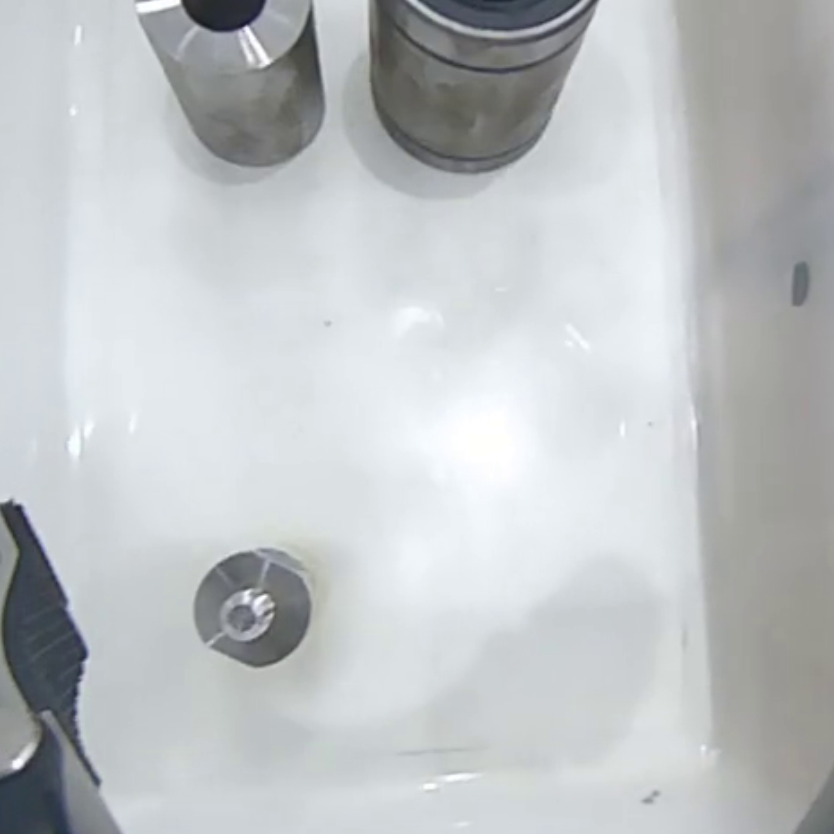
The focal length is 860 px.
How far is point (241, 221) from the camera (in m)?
0.234
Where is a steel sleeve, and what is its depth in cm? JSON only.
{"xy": [230, 42], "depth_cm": 18.5}
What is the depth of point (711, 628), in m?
0.242
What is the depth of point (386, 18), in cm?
18.5
